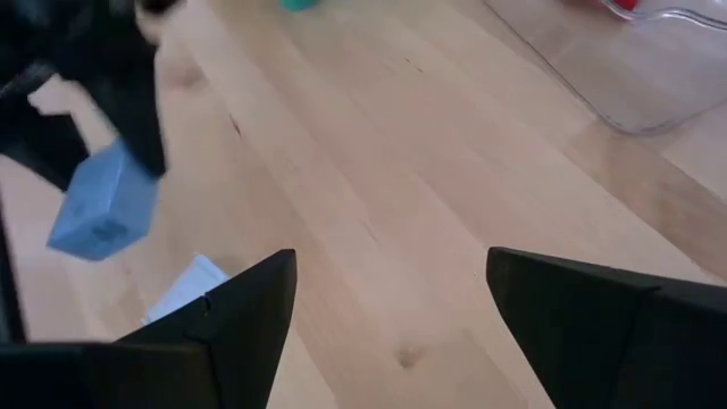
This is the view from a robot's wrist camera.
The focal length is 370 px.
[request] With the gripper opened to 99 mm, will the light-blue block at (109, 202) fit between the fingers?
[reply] Yes
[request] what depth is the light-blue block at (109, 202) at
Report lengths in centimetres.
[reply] Close to 20 cm.
